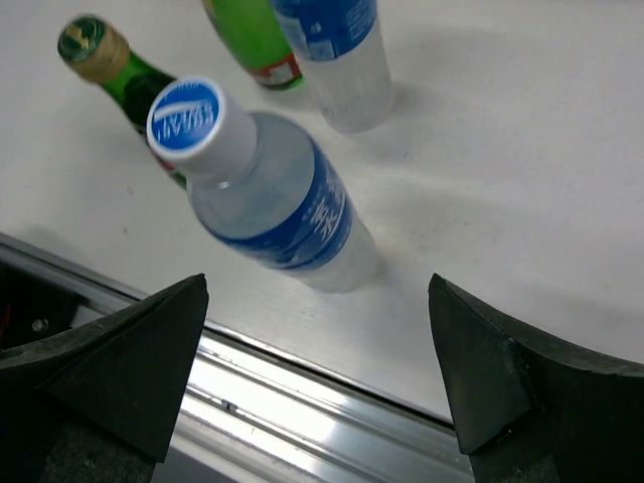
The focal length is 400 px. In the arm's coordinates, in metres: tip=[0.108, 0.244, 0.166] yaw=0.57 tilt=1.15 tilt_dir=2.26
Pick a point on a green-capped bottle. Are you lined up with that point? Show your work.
Green-capped bottle: pixel (247, 25)
Going straight down, the gripper lands at: (382, 315)
Gap right in the image ≈ -0.079 m
Gap up in the image ≈ 0.205 m
Image right, in the arm's axes = (cos(yaw), sin(yaw)) = (cos(0.57), sin(0.57)) = (0.842, 0.540)
Image up, in the arm's axes = (-sin(yaw), cos(yaw)) = (-0.540, 0.842)
Move = gap right · image right + gap up · image up = -0.079 · (0.842, 0.540) + 0.205 · (-0.540, 0.842) = (-0.177, 0.130) m
Target = tip + move = (0.108, 0.244) + (-0.177, 0.130) = (-0.069, 0.374) m
Length of the move = √((-0.177)² + 0.130²) = 0.220 m
Lined up (within 0.02 m)? 0.220 ≥ 0.02, so no
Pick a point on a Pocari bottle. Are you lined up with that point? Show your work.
Pocari bottle: pixel (334, 37)
Going straight down, the gripper lands at: (382, 315)
Gap right in the image ≈ -0.005 m
Gap up in the image ≈ 0.155 m
Image right, in the arm's axes = (cos(yaw), sin(yaw)) = (cos(0.57), sin(0.57)) = (0.842, 0.540)
Image up, in the arm's axes = (-sin(yaw), cos(yaw)) = (-0.540, 0.842)
Move = gap right · image right + gap up · image up = -0.005 · (0.842, 0.540) + 0.155 · (-0.540, 0.842) = (-0.088, 0.128) m
Target = tip + move = (0.108, 0.244) + (-0.088, 0.128) = (0.020, 0.372) m
Length of the move = √((-0.088)² + 0.128²) = 0.155 m
Lined up (within 0.02 m)? 0.155 ≥ 0.02, so no
